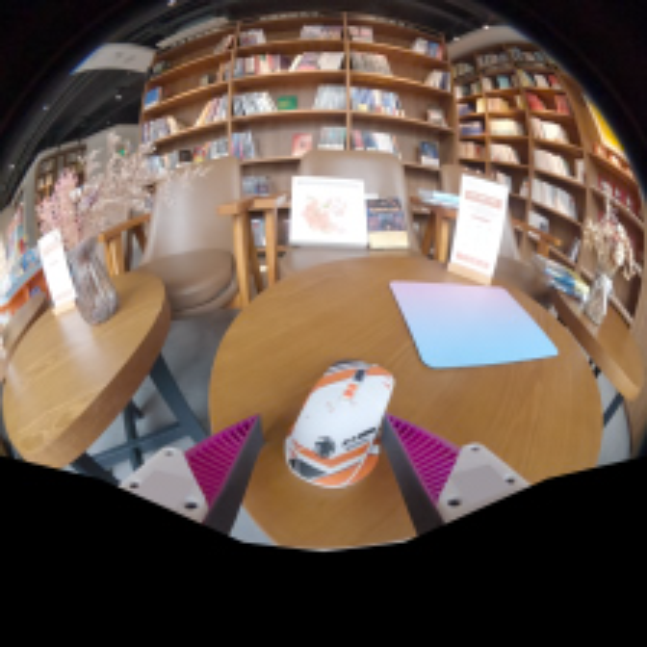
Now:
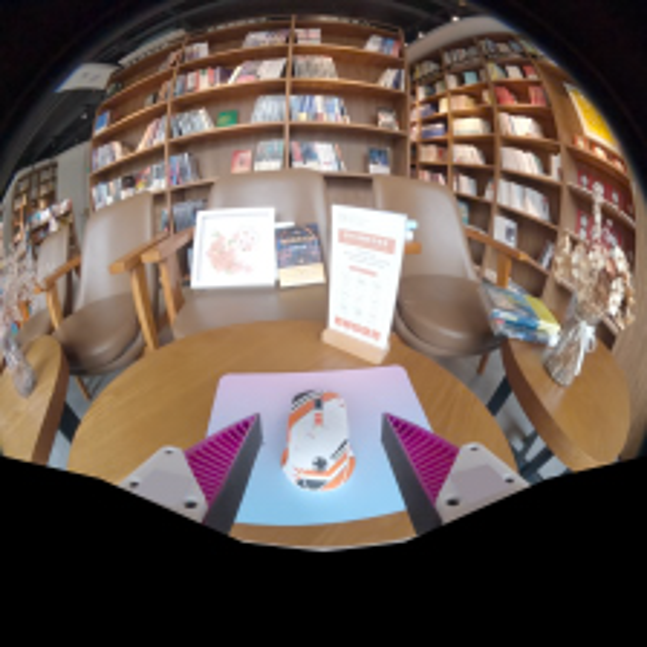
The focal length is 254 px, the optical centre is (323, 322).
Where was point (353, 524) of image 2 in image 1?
[518, 362]
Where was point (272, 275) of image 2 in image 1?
[364, 237]
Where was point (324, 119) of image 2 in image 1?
[382, 112]
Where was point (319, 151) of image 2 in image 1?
[377, 140]
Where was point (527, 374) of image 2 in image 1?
[572, 310]
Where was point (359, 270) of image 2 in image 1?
[478, 218]
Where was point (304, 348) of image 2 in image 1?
[437, 272]
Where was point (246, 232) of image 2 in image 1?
[339, 199]
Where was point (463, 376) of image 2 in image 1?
hidden
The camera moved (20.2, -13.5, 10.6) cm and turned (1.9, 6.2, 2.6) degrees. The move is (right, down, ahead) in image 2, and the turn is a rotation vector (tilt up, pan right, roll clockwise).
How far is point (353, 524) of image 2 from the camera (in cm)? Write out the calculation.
Same point in image 1: (518, 362)
Lens distortion: too large to triangulate
Depth by eye ≈ 17.4 cm
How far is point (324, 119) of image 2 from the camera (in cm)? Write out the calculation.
Same point in image 1: (382, 112)
Lens distortion: too large to triangulate
Depth by eye ≈ 127.7 cm
